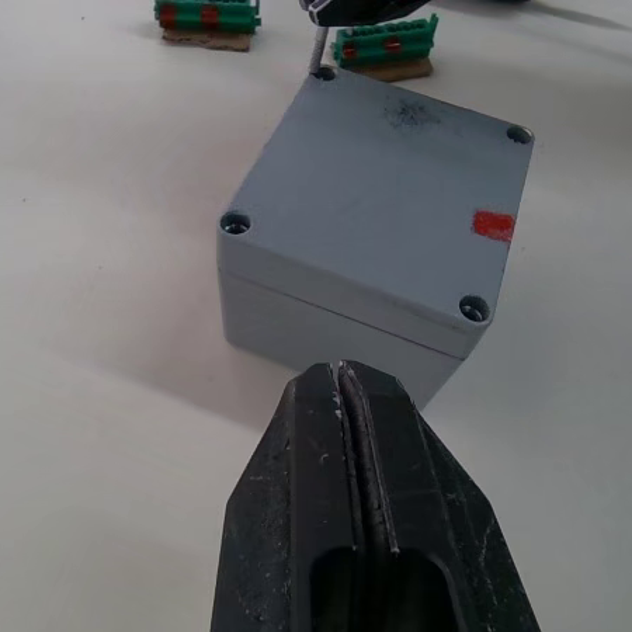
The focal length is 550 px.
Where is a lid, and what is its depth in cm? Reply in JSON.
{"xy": [384, 208], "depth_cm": 14.0}
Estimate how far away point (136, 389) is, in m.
0.17
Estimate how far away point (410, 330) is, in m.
0.14
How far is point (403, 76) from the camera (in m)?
0.25
